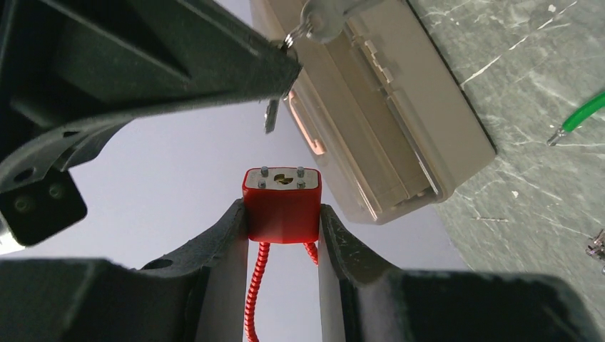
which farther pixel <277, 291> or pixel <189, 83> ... pixel <277, 291>
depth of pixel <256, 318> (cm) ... 67.2
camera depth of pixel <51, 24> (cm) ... 10.0
